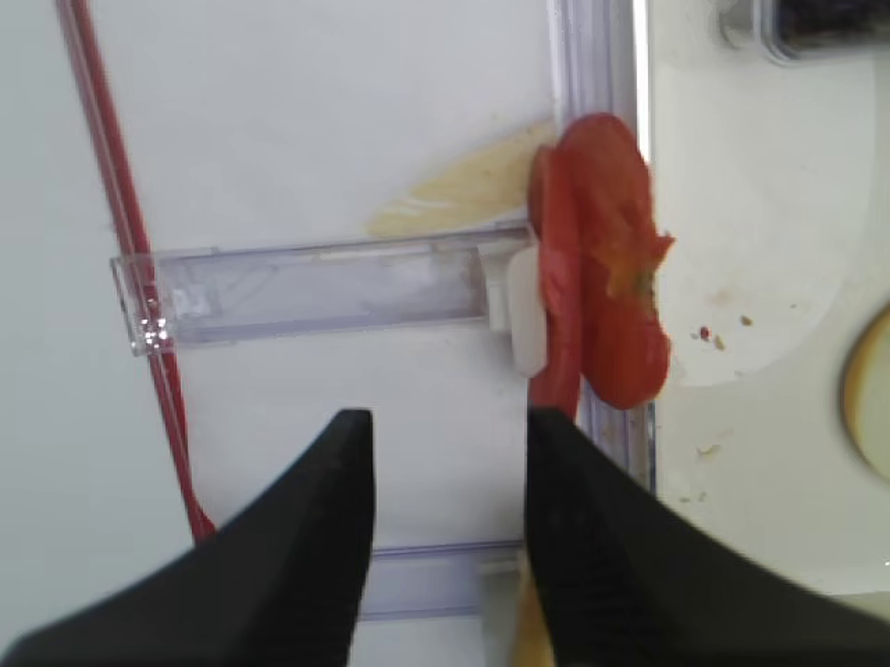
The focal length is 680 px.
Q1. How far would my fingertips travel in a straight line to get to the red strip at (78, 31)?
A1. 0.207 m

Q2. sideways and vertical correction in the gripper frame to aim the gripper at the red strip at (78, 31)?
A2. left 0.125 m and up 0.071 m

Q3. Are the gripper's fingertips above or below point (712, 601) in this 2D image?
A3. above

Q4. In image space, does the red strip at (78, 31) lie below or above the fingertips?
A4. above

